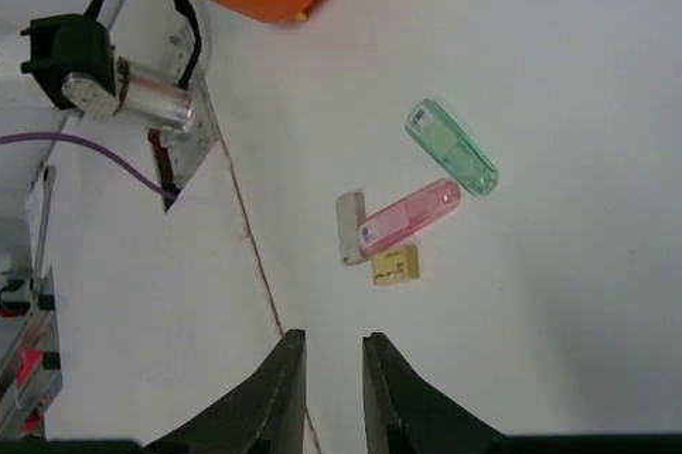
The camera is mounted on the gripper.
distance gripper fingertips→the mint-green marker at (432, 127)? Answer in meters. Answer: The gap is 0.260 m.
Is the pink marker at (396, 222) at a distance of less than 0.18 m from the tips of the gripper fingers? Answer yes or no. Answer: No.
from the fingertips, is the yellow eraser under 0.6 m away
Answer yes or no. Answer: Yes.
